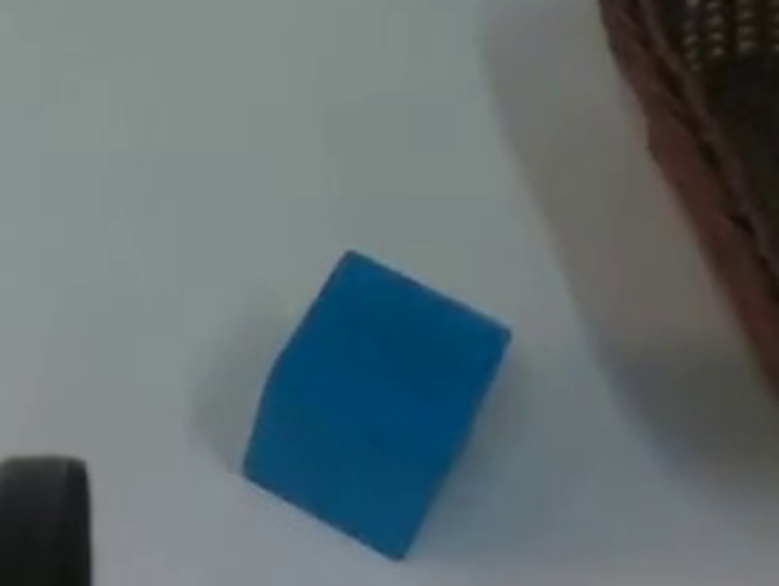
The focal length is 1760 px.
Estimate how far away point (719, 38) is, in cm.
56.6
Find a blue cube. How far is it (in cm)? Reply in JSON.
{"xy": [379, 382], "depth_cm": 44.5}
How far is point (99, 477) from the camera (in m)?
0.473
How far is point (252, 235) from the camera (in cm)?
53.3
